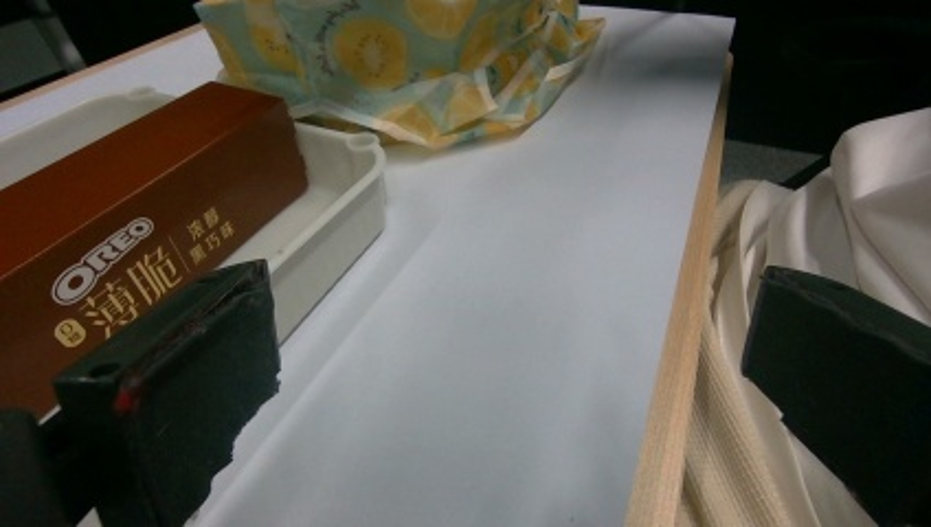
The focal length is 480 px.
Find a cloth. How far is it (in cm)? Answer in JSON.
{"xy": [407, 53], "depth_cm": 28.3}
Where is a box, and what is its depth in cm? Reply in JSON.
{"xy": [143, 209], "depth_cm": 18.2}
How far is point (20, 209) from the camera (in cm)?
16.8
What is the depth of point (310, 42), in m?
0.26
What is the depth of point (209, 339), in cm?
6.9
